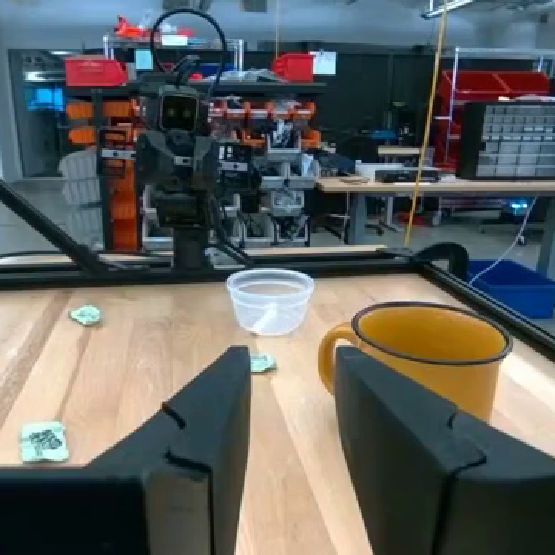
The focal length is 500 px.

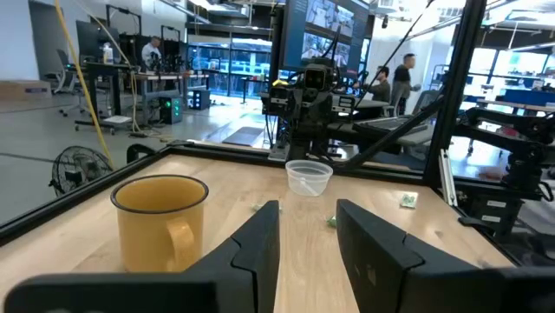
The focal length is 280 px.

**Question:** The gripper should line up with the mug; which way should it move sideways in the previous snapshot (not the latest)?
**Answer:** right

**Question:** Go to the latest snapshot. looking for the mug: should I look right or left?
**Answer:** left

